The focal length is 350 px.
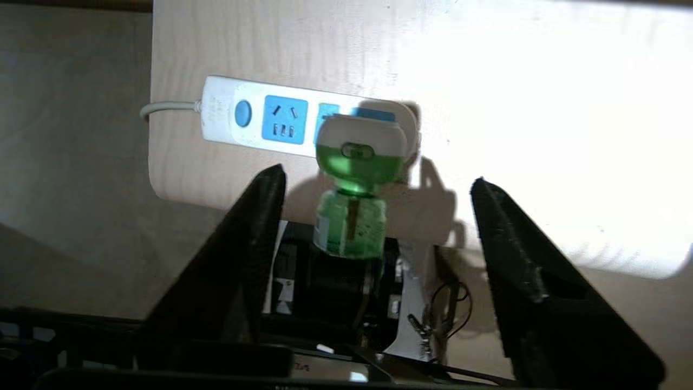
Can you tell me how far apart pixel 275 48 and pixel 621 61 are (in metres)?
0.268

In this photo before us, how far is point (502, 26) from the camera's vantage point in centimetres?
26.4

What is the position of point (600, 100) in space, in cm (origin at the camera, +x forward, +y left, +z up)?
(26.5, -19.4, 7.3)

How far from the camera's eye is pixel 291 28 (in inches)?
10.92

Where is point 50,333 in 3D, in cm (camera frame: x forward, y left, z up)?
(44.8, 38.8, -18.0)

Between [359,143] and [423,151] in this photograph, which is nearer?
[359,143]

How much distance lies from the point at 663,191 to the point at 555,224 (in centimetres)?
8.1

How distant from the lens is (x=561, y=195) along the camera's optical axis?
27.6 cm

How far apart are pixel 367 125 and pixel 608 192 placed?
0.207 metres

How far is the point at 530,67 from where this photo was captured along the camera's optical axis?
267 mm

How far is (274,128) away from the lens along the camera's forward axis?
0.939 feet

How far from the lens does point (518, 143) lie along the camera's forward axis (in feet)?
0.905

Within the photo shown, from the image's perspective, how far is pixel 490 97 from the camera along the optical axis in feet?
0.898

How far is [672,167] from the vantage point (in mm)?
263

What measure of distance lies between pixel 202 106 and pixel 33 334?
412mm

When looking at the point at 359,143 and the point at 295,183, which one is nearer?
the point at 359,143

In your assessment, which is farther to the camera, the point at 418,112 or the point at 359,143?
the point at 418,112

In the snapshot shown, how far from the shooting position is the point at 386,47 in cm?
27.3

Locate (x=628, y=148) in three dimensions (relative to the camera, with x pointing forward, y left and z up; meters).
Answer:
(0.266, -0.216, 0.036)

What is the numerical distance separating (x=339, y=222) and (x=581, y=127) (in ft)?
0.675

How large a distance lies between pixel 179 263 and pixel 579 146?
1.145 m
